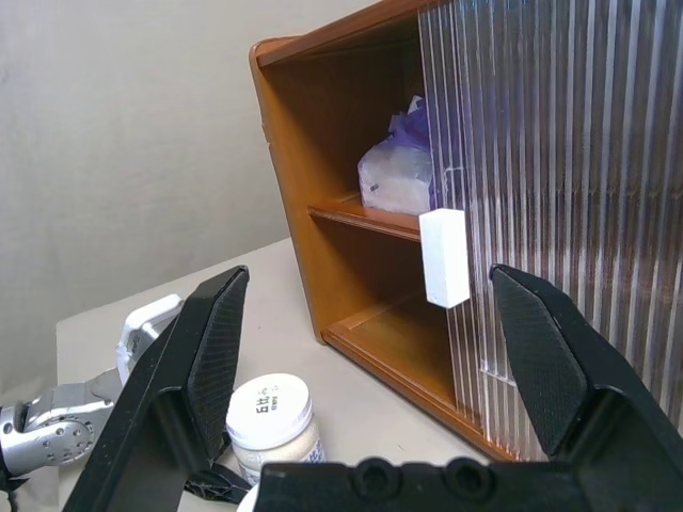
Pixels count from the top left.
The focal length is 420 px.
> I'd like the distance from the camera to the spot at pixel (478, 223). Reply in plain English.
Close to 238 mm.
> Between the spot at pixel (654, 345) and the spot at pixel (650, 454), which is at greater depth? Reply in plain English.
The spot at pixel (654, 345) is further.
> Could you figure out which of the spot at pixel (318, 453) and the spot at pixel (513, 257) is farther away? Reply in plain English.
The more distant is the spot at pixel (318, 453).
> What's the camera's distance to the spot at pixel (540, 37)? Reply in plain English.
The spot at pixel (540, 37) sits about 177 mm away.
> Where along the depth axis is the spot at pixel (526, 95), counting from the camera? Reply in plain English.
That's 190 mm.
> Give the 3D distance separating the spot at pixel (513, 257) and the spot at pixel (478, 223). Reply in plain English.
Close to 27 mm.
